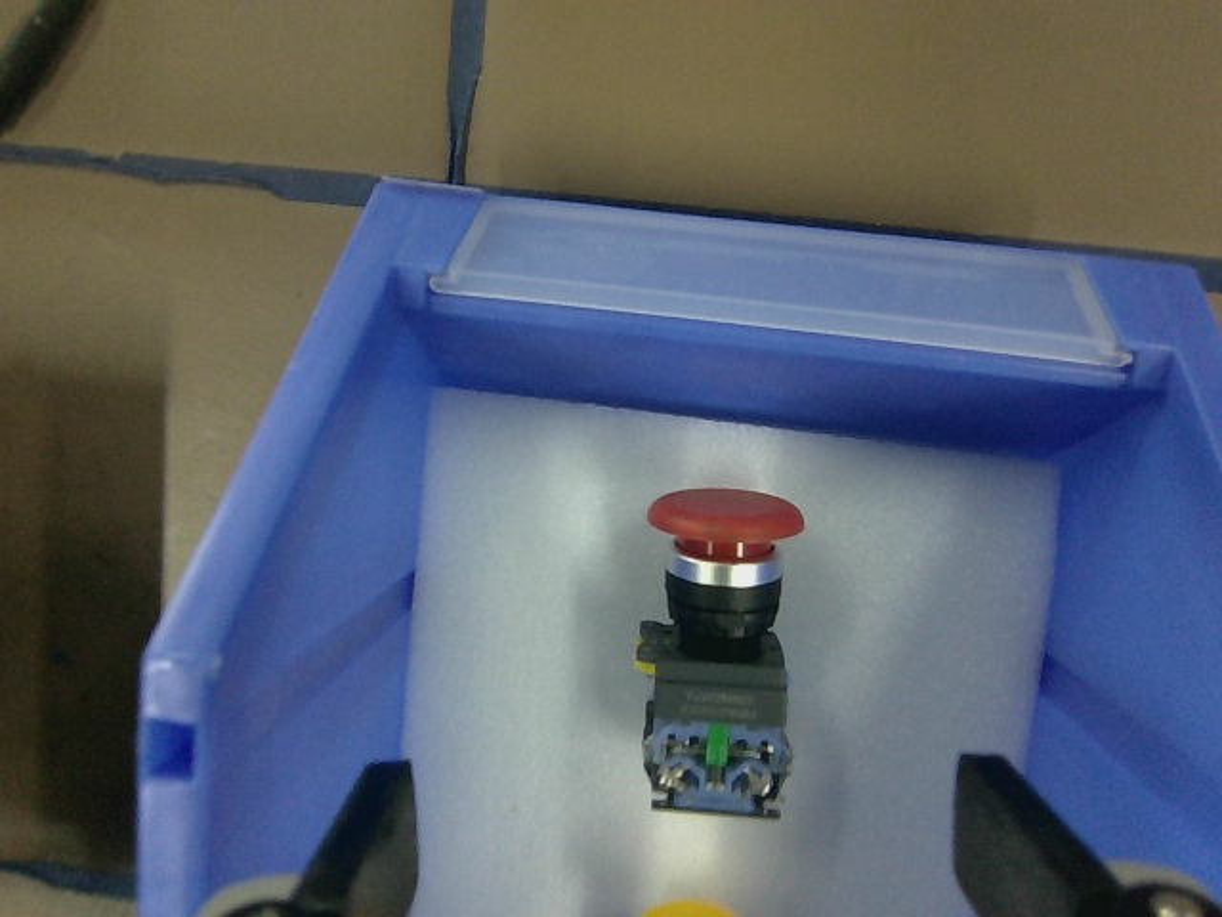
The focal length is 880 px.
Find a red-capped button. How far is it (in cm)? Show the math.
Location: (722, 524)
Opposite edges: (652, 525), (802, 525)
Span in the image = 802 - 652 = 150 px
Real span ≈ 3.8 cm
Depth = focal length × real span / span in the image = 880 × 3.8 / 150 = 22.3 cm
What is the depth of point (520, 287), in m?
0.20
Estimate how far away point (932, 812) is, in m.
0.25
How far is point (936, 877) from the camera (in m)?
0.25
